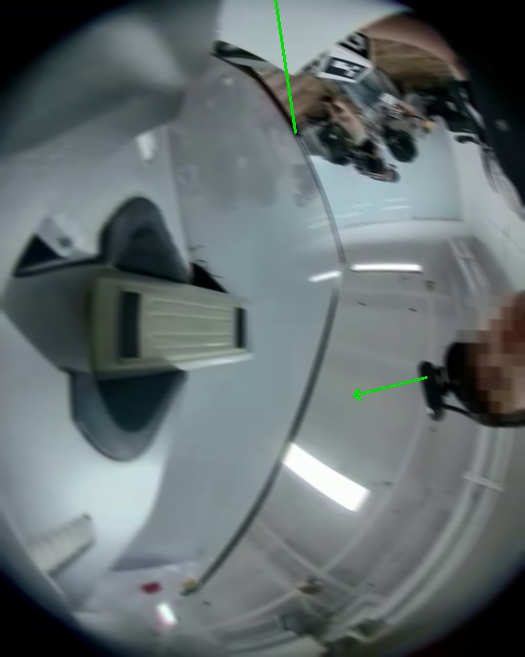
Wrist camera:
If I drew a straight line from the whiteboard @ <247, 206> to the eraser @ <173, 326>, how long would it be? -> about 200 mm
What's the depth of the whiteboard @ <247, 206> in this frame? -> about 184 mm
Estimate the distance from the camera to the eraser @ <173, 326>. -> about 86 mm
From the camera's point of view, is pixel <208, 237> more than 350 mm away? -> no
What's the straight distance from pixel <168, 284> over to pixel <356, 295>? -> about 4216 mm
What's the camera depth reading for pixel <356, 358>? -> about 2455 mm
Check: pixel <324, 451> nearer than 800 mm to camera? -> no
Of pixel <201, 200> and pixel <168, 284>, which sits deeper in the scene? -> pixel <201, 200>
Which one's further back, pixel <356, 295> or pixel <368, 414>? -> pixel <356, 295>
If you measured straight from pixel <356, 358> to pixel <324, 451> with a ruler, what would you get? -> about 1574 mm
